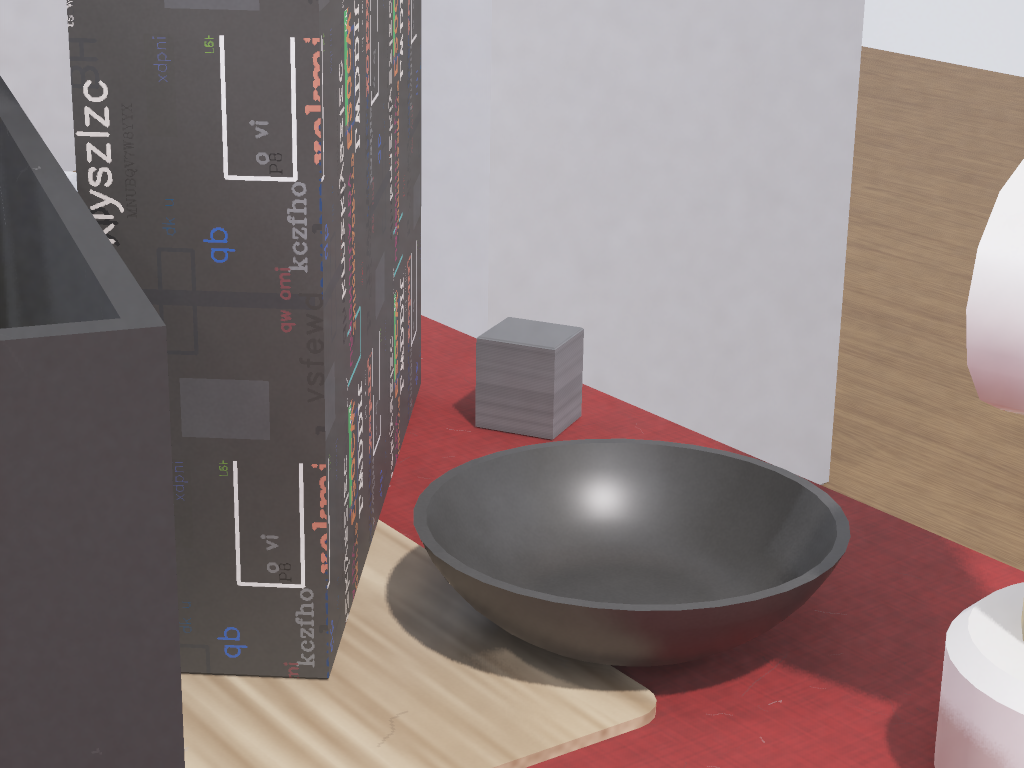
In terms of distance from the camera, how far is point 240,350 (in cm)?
41.1

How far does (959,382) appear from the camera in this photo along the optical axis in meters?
3.103

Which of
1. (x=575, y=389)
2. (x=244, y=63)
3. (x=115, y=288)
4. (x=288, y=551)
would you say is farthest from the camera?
(x=575, y=389)

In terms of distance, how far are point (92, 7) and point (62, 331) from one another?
0.130 metres

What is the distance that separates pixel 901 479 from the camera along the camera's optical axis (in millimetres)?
2709

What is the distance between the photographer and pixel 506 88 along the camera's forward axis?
7.092ft

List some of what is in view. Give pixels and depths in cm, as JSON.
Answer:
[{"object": "bowl", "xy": [630, 546], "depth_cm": 49.3}]

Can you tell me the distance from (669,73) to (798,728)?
1933 millimetres

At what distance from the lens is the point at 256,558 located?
426 millimetres

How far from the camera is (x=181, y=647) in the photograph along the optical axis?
43.4cm

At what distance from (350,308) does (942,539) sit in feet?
0.584

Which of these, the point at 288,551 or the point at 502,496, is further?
the point at 502,496

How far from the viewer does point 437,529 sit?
0.461 m

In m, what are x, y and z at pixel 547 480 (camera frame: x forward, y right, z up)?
(0.497, 0.009, -0.024)

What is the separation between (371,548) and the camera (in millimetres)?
504

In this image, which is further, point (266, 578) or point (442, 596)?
point (442, 596)

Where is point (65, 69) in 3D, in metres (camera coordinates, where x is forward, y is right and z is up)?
(4.294, -0.976, 0.687)

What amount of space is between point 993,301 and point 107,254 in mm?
159
